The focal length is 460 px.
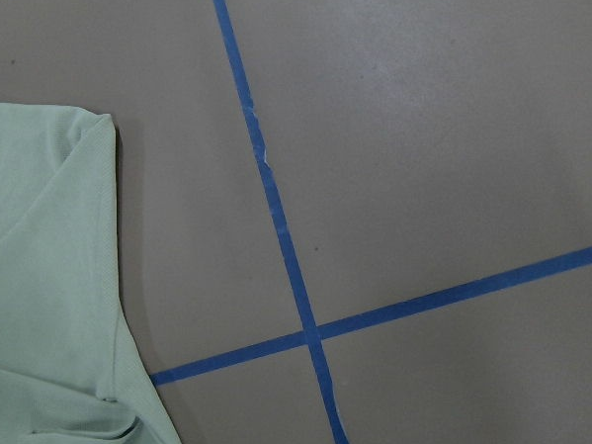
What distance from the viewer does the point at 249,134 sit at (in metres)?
0.357

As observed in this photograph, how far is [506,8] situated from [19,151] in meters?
0.422

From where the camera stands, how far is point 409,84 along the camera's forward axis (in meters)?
0.326

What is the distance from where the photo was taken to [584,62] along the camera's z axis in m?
0.296

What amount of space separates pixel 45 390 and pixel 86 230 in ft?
0.436

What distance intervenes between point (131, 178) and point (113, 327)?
122mm

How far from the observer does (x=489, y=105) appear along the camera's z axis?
309 millimetres

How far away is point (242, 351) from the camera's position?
0.335m

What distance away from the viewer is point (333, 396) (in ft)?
1.025

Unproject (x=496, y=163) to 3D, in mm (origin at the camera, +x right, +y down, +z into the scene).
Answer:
(133, -39, 303)

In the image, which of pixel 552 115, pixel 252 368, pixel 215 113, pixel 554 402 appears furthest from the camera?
pixel 215 113

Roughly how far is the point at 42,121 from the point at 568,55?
426 mm

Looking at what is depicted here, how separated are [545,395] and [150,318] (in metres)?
0.279

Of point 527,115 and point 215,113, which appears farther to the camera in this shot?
point 215,113

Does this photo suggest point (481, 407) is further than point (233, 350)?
No

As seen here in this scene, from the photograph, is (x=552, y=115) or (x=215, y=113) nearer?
(x=552, y=115)

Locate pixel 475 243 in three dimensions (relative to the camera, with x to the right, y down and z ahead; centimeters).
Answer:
(11.8, 1.4, 30.0)

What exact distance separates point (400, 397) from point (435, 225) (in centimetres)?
11.5

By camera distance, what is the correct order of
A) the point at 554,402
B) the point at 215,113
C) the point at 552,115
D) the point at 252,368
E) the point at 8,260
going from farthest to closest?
the point at 8,260 > the point at 215,113 > the point at 252,368 > the point at 552,115 > the point at 554,402

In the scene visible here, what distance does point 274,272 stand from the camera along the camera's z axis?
336 millimetres

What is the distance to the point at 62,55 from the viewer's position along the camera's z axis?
42.2 centimetres

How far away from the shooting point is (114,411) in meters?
0.343

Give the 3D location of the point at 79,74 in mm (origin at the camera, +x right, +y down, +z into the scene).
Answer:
(-196, -133, 413)
